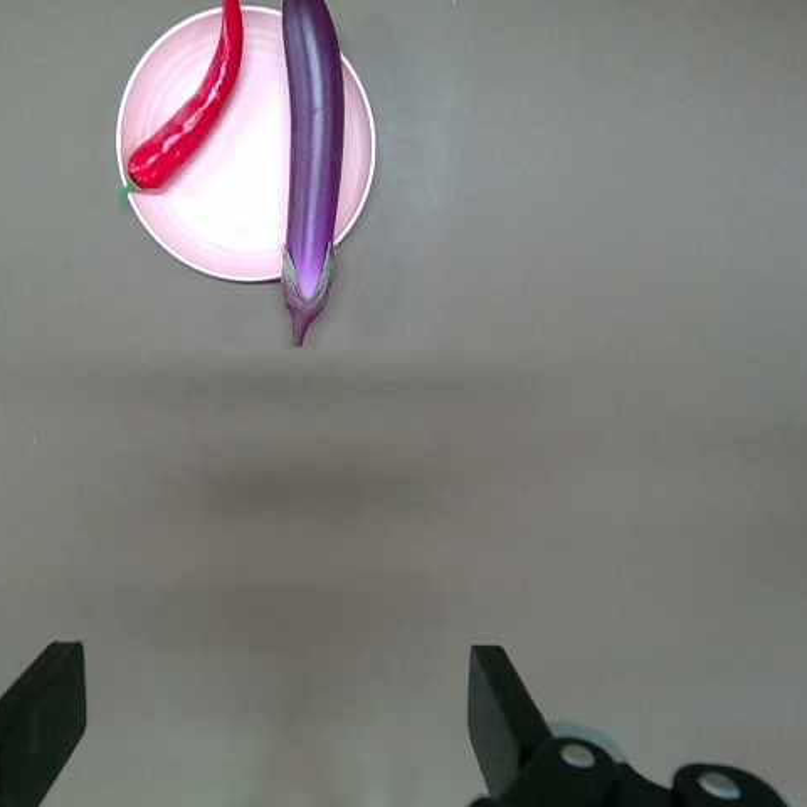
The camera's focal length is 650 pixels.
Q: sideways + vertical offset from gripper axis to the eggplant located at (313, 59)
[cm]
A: 0.4 cm to the right; 27.9 cm up
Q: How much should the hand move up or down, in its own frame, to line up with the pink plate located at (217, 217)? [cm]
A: 18.5 cm up
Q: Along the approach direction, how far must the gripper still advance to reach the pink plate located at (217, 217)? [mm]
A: Approximately 374 mm
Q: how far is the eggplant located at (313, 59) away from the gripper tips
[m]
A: Approximately 0.416 m
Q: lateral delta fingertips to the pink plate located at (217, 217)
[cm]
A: 7.3 cm to the left
